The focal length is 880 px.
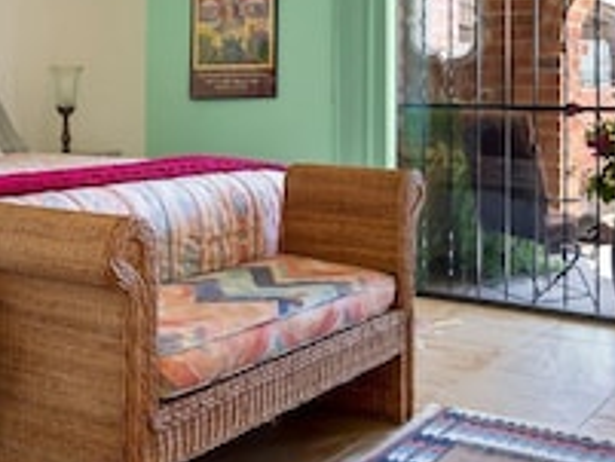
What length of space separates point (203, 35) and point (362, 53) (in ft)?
3.64

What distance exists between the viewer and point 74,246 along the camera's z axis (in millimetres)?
1898

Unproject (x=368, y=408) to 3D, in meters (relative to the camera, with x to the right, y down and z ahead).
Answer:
(0.21, 0.56, 2.93)

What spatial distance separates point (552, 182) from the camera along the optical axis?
4.13 m

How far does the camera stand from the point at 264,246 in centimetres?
297

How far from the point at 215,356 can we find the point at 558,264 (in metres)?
2.52

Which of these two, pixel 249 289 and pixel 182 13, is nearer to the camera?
pixel 249 289

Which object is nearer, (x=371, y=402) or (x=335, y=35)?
(x=371, y=402)

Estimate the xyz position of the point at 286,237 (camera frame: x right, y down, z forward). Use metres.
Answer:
(-0.06, 0.01, 3.01)

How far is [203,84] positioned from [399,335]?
268cm

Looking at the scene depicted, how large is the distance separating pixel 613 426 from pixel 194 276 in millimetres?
1364

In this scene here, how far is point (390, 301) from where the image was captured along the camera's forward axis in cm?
276

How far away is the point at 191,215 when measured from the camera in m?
2.73

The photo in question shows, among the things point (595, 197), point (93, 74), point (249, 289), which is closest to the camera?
point (249, 289)

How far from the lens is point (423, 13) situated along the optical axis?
4.33 metres

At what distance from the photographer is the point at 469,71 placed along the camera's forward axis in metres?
4.23

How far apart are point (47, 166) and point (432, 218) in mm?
1991

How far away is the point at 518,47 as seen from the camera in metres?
4.05

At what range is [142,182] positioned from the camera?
9.17ft

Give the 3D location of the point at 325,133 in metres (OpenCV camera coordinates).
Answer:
(0.11, -0.52, 4.58)

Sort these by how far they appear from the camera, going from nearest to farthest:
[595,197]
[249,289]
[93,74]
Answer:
[249,289]
[595,197]
[93,74]

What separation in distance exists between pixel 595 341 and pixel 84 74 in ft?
10.0
